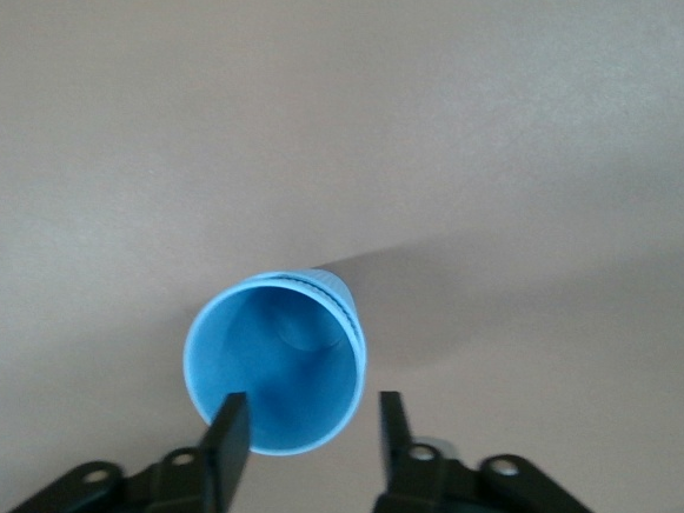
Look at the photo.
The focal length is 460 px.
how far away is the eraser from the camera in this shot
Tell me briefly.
There isn't an eraser in this view.
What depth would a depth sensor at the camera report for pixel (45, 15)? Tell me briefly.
It's about 32cm away.
